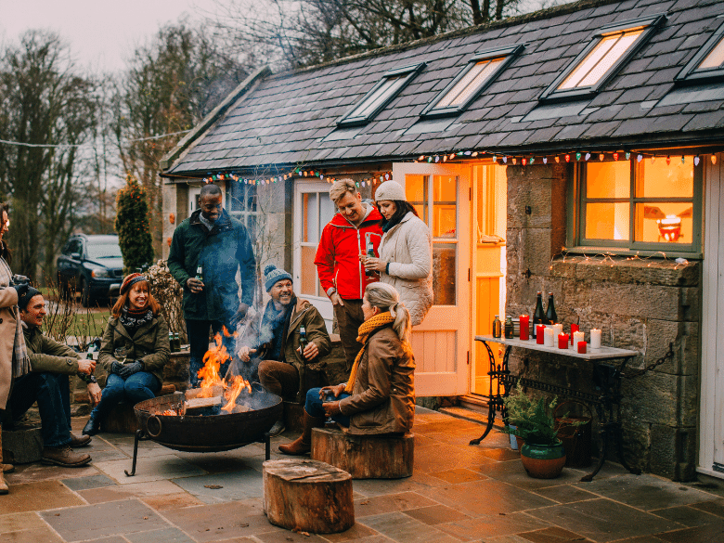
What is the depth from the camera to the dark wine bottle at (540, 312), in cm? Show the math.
Edges: (541, 291), (533, 337)
True span parallel to the image plane ≈ 38.2 cm
Apparent span = sqrt((541 - 533)^2 + (337 - 291)^2) = 47 px
Focal length ≈ 800 px
Depth = focal length * true span / apparent span = 800 * 38.2 / 47 = 650.2 cm
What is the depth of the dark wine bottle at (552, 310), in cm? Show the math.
Edges: (549, 293), (554, 323)
True span parallel to the image plane ≈ 25.6 cm
Apparent span = sqrt((554 - 549)^2 + (323 - 293)^2) = 30 px
Depth = focal length * true span / apparent span = 800 * 25.6 / 30 = 682.7 cm
